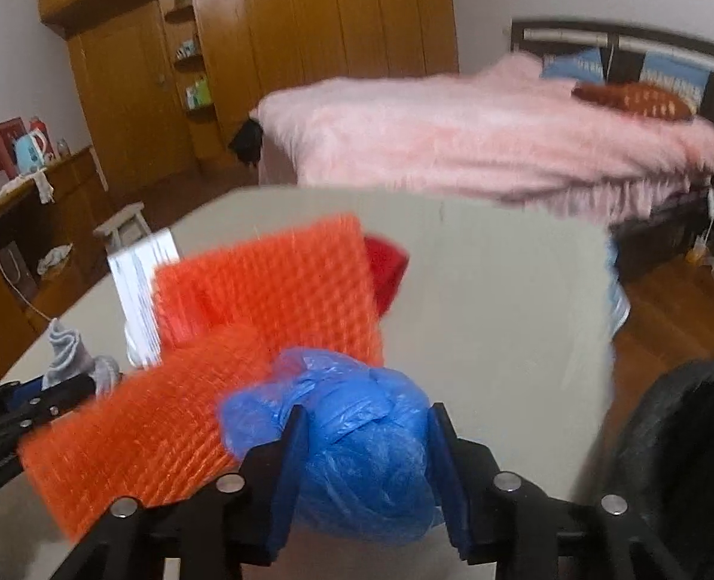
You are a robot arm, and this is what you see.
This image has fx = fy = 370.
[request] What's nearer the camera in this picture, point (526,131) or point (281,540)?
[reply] point (281,540)
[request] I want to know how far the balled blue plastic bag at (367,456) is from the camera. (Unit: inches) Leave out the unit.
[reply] 3.9
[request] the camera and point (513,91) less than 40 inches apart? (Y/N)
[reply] N
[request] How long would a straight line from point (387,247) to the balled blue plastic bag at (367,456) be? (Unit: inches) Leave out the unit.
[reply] 7.6
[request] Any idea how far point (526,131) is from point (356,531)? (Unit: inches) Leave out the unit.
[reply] 33.1
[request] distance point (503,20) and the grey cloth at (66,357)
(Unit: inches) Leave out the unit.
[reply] 134.1
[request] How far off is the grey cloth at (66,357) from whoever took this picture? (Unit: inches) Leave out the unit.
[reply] 6.7
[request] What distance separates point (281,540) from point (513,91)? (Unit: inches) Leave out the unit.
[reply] 69.0
